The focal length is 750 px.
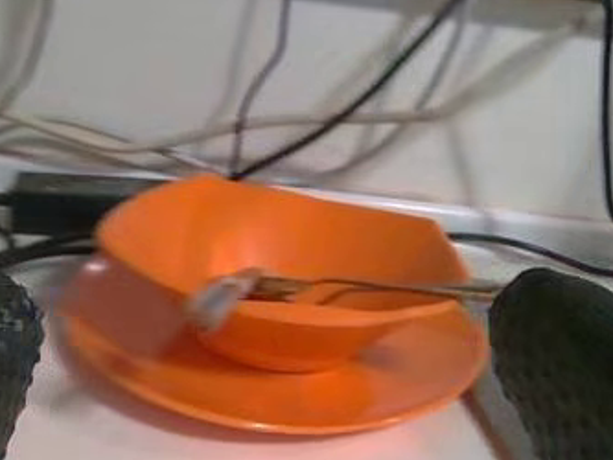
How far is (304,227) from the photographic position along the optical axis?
46.4 centimetres

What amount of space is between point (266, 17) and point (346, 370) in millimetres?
289

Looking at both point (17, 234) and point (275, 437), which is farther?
point (17, 234)

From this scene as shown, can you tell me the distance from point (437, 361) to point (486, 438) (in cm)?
5.3

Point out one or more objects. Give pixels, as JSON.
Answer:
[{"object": "metal spoon", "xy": [243, 295]}]

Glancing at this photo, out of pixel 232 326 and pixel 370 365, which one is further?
pixel 370 365

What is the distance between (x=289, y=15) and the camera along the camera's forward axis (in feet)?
1.821

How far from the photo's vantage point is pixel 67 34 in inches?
21.16

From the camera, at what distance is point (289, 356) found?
354mm

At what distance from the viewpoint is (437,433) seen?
1.170 ft

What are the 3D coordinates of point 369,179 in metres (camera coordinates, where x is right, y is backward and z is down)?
(0.048, -0.605, -0.040)

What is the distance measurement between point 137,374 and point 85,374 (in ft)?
0.088

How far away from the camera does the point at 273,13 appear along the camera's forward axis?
0.553m

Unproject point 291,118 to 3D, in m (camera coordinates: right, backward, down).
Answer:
(-0.013, -0.571, -0.084)

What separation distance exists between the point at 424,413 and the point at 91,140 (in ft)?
1.070

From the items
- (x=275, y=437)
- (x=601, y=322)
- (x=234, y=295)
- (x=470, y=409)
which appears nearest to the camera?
(x=601, y=322)

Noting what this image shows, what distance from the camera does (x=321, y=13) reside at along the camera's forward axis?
1.832 ft

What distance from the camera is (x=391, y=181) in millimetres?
608
